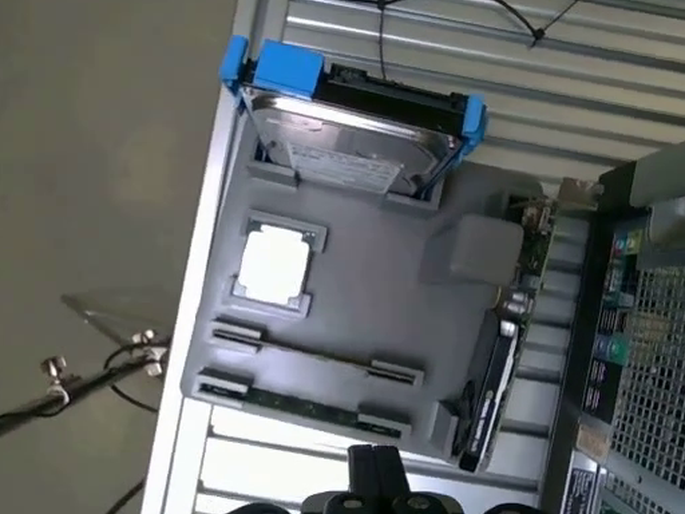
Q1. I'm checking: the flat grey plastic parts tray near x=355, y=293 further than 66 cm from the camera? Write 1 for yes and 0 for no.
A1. 0

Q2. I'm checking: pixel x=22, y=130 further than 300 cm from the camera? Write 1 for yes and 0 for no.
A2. 0

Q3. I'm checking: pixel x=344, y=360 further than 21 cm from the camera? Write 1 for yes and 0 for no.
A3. 1

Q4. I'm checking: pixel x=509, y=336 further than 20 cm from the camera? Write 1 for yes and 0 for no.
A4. 1

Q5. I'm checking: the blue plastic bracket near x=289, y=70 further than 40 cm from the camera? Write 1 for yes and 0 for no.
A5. 0

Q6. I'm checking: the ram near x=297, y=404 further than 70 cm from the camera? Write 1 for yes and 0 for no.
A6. 0

